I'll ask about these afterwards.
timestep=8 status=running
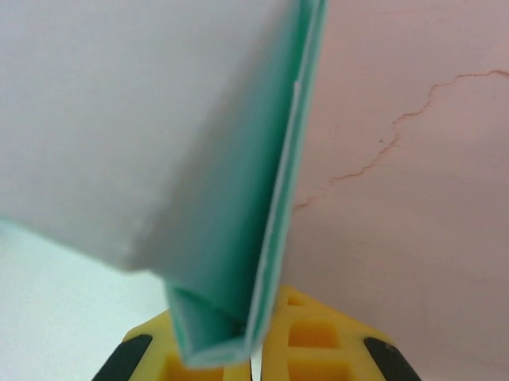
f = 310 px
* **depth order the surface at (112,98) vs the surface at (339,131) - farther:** the surface at (112,98)
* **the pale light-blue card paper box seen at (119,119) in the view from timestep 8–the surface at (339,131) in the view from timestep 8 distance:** 4 inches
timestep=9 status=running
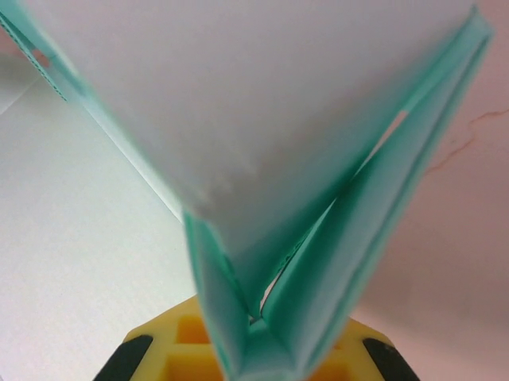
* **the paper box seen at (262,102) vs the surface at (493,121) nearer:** the surface at (493,121)
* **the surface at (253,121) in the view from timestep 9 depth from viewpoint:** 6 inches
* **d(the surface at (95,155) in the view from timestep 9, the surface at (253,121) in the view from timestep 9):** 3 inches
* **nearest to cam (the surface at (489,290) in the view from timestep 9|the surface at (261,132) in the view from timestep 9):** the surface at (489,290) in the view from timestep 9
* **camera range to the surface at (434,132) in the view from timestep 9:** 5 inches
